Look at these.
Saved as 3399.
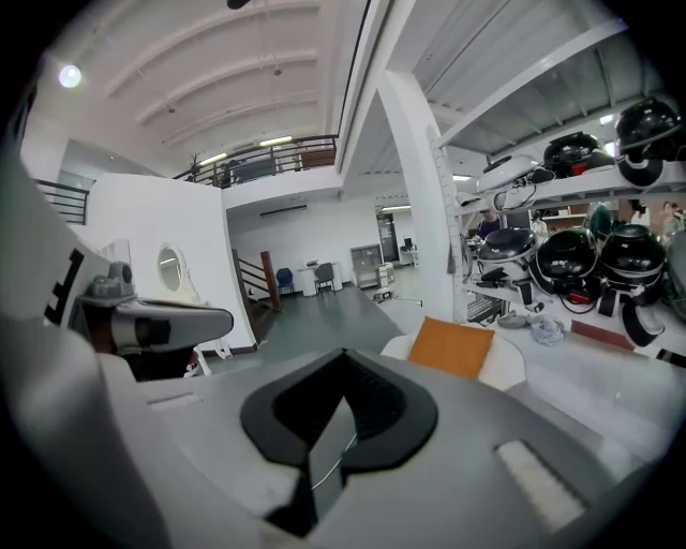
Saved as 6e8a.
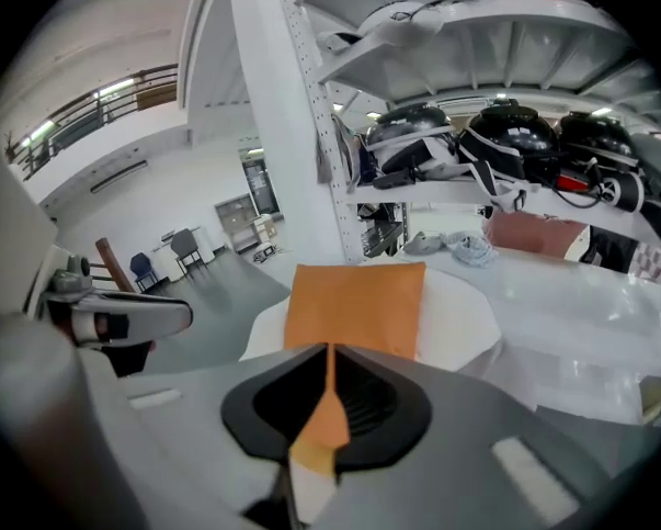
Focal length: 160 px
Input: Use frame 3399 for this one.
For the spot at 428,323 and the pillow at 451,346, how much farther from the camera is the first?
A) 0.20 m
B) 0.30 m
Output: A
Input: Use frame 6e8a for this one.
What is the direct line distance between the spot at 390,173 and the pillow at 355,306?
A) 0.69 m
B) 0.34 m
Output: B
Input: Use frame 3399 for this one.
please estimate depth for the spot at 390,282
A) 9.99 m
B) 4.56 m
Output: B
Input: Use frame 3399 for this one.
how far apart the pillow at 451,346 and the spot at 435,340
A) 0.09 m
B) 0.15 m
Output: A
